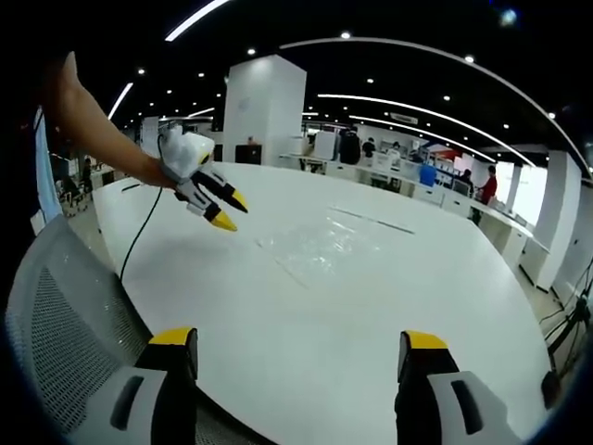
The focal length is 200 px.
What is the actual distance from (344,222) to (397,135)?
19.969 feet

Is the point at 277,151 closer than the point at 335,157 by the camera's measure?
No

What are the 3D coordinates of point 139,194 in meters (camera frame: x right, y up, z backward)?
(-0.719, 0.200, -0.665)

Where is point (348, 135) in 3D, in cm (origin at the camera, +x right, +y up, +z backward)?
(70.3, 137.7, -231.9)

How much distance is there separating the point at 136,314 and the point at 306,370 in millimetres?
234

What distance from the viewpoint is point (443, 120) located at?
367.9 cm

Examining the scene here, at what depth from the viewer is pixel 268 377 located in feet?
0.512

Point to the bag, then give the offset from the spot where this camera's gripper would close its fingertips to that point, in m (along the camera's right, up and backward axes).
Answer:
(322,247), offset (0.042, 0.036, -0.272)

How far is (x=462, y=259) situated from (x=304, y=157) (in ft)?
8.170

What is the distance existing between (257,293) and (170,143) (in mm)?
251

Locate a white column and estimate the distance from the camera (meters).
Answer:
(264, 111), 2.409 meters

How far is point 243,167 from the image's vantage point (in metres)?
1.343

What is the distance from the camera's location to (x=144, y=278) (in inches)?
9.76

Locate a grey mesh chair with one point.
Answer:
(65,315)

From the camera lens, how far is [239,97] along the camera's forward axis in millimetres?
2472

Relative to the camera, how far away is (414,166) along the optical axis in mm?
2140

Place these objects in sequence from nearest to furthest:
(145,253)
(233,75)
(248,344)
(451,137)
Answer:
(248,344) → (145,253) → (233,75) → (451,137)

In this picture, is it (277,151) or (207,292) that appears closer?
(207,292)

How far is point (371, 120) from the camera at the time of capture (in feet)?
15.884

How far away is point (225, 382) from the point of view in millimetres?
143

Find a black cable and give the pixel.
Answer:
(134, 240)
